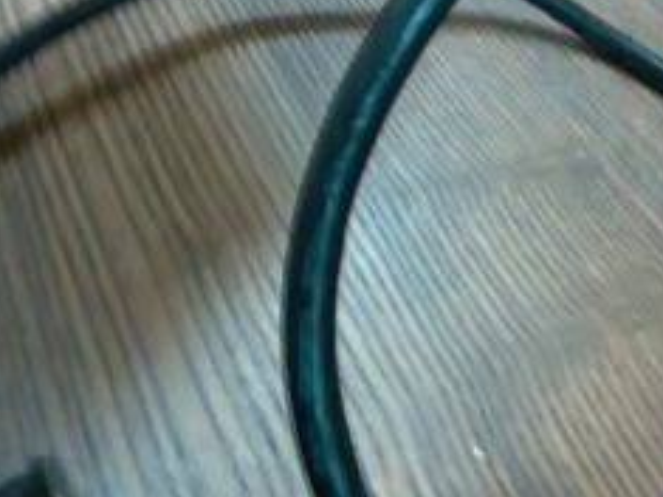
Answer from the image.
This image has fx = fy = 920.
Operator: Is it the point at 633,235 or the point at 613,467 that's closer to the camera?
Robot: point at 613,467
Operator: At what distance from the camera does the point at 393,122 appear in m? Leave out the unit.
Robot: 0.180
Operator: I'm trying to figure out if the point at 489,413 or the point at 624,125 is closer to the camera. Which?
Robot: point at 489,413
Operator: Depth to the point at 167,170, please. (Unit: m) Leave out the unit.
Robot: 0.165
